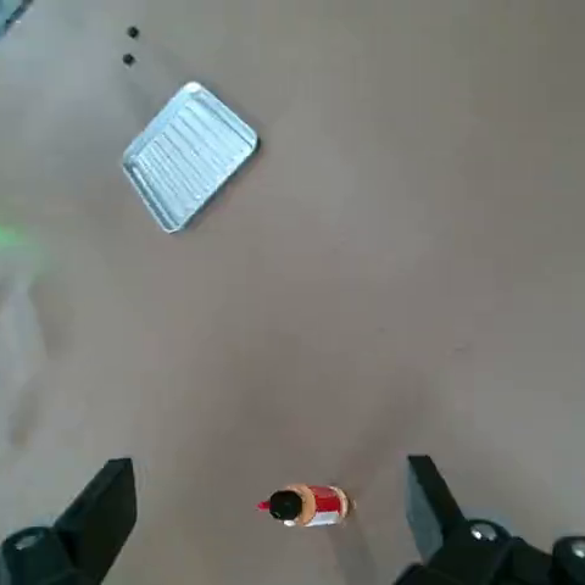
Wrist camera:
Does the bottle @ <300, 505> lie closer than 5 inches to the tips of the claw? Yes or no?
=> No.
